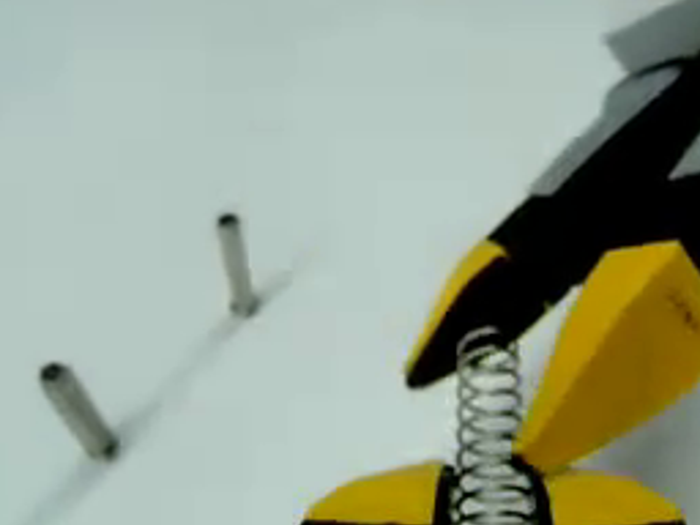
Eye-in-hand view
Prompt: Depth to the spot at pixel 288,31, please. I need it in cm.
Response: 55.1

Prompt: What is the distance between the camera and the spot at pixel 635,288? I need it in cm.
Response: 10.7

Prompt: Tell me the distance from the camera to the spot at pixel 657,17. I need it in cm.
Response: 14.4

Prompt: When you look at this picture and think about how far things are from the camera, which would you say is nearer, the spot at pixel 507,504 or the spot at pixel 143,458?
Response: spot at pixel 507,504

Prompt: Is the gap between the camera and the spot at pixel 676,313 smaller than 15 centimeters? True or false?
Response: True.

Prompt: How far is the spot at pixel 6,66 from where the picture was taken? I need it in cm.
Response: 50.5

